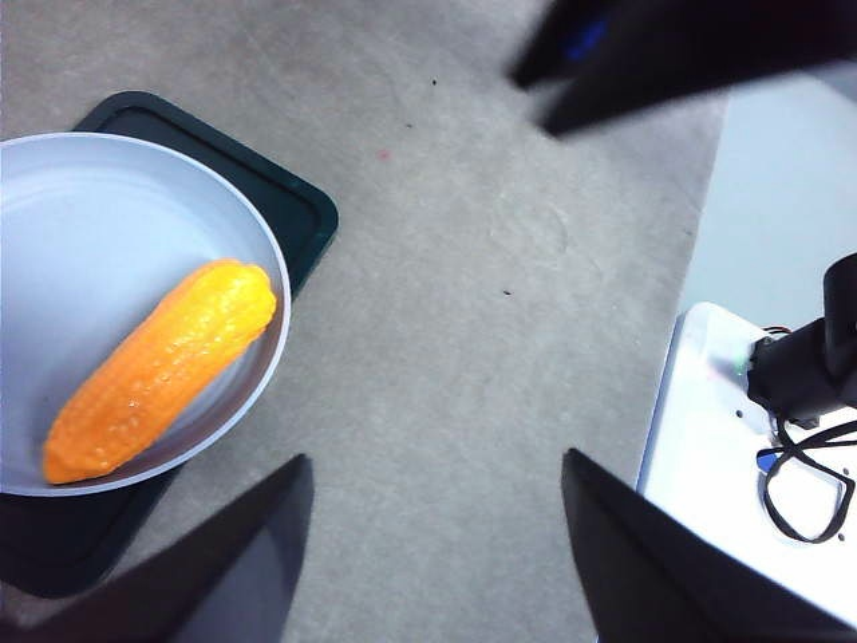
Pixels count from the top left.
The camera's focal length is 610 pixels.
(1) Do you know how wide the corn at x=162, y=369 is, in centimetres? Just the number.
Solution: 4.4
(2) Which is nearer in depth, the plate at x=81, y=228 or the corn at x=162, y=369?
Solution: corn
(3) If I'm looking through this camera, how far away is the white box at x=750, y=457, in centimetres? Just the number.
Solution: 43.3
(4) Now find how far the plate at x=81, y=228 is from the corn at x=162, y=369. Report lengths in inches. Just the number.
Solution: 4.7
